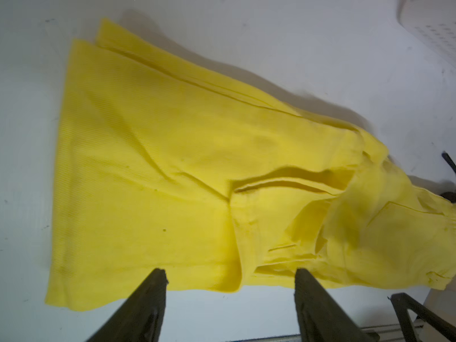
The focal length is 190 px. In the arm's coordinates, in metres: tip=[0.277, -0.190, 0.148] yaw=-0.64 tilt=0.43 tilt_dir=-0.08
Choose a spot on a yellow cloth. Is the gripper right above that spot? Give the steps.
Yellow cloth: at (213, 184)
Spot straight below the gripper: (189, 197)
Gap right in the picture ≈ 0.024 m
Gap up in the picture ≈ 0.013 m
Picture right, in the arm's axes = (cos(yaw), sin(yaw)) = (cos(-0.64), sin(-0.64)) = (0.802, -0.597)
Picture up, in the arm's axes = (-sin(yaw), cos(yaw)) = (0.597, 0.802)
Move = gap right · picture right + gap up · picture up = 0.024 · (0.802, -0.597) + 0.013 · (0.597, 0.802) = (0.027, -0.004) m
Target = tip + move = (0.277, -0.190) + (0.027, -0.004) = (0.304, -0.194) m
Distance to move = √(0.027² + (-0.004)²) = 0.027 m
Lined up (within 0.02 m)? 0.027 ≥ 0.02, so no
